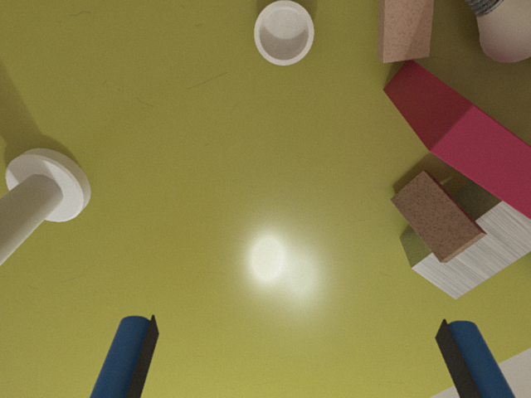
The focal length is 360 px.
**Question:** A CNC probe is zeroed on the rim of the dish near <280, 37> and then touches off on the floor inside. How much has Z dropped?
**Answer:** Roughly 13 mm

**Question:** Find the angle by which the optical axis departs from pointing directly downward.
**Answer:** Roughly 32°

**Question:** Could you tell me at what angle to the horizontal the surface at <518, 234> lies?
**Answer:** Roughly 0°

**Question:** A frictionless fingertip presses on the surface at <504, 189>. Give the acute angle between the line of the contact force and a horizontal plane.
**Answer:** Roughly 90°

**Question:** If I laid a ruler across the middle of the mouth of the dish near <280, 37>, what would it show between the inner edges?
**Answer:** Roughly 43 mm

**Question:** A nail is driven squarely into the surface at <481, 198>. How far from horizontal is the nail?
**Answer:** Roughly 0°

